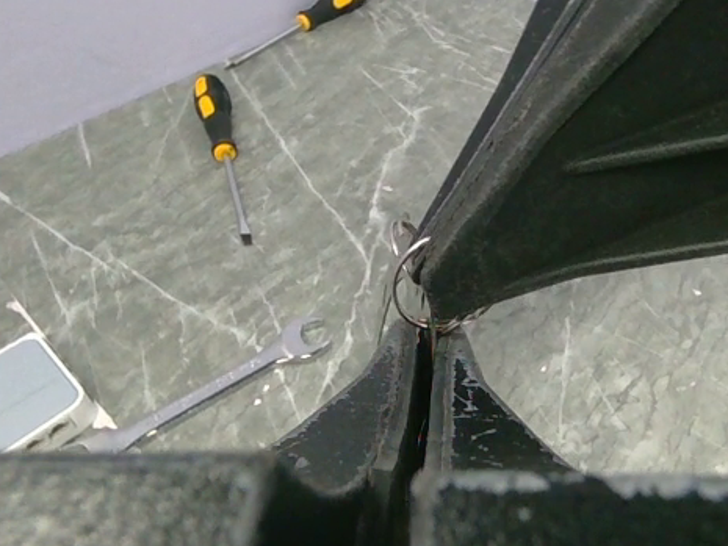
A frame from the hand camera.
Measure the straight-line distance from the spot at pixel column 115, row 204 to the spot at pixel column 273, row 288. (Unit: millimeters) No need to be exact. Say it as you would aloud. one hundred sixty-one millimetres
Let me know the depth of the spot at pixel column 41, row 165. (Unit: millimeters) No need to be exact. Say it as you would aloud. five hundred ninety-six millimetres
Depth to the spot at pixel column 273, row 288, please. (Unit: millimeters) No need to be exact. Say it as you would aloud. four hundred eighty-nine millimetres
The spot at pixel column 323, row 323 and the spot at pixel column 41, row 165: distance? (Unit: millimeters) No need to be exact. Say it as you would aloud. two hundred ninety-eight millimetres
